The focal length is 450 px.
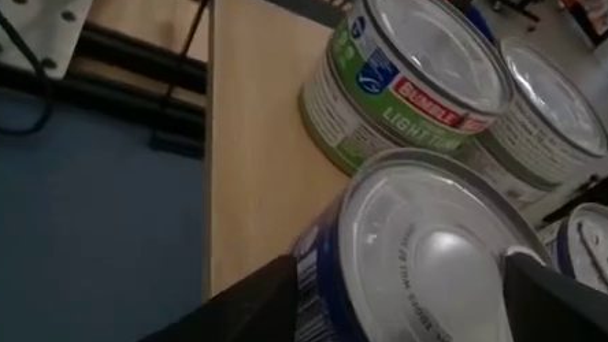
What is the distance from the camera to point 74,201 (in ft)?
0.990

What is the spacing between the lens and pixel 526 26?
3.869 meters

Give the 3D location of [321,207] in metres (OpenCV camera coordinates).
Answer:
(0.008, 0.016, 0.192)

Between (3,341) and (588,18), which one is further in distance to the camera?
(588,18)

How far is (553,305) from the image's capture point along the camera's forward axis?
76 mm

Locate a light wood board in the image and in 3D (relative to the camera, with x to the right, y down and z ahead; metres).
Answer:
(245,129), at (-0.024, -0.018, 0.200)

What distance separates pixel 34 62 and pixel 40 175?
8.0 centimetres

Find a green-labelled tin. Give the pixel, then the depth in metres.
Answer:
(396,74), 0.173 metres

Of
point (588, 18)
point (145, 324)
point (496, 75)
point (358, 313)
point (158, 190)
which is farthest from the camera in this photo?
point (588, 18)

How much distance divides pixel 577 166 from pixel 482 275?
0.467 feet

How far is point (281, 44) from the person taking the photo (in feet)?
0.826

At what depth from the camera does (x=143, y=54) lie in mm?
383

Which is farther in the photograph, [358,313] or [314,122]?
[314,122]

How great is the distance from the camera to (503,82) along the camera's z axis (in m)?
0.208

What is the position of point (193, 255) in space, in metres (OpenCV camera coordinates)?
(-0.075, 0.058, 0.315)

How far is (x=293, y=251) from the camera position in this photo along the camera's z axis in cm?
12.4

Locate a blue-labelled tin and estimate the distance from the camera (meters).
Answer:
(423, 266), 0.105 meters

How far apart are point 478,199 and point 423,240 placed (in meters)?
0.034

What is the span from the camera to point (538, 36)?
390.1cm

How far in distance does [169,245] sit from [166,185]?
0.162ft
